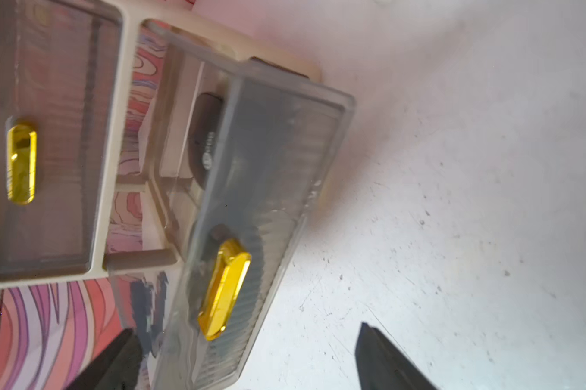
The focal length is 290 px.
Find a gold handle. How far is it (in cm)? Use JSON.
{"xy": [233, 261], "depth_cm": 14.4}
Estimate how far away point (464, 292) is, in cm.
16.7
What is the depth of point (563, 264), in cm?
13.7
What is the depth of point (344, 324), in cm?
23.1
